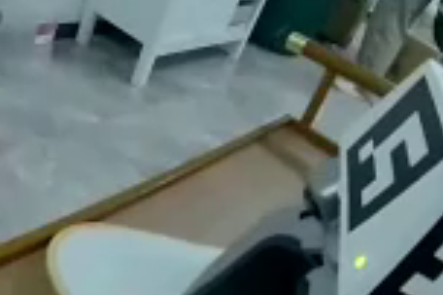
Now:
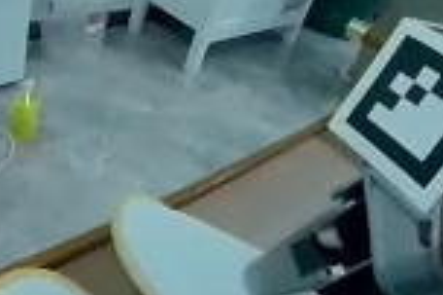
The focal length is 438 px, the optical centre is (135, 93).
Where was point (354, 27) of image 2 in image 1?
[294, 41]
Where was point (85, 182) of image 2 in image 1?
[31, 193]
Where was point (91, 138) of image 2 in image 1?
[38, 149]
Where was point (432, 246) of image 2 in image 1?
moved
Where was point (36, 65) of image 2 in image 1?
out of view
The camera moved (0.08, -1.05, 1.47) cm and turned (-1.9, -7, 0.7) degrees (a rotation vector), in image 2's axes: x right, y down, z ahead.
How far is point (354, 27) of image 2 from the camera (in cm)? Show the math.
Match in image 1: (294, 41)
Lens distortion: too large to triangulate
Estimated depth ≈ 62.9 cm
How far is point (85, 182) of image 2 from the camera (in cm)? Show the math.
Match in image 1: (31, 193)
Lens distortion: small
Without the rotation = (31, 193) rotated by (1.9, 7, -0.7) degrees = (88, 177)
Disparity in y = 177 - 182 = -5 px, too small to triangulate
Estimated depth ≈ 129.9 cm
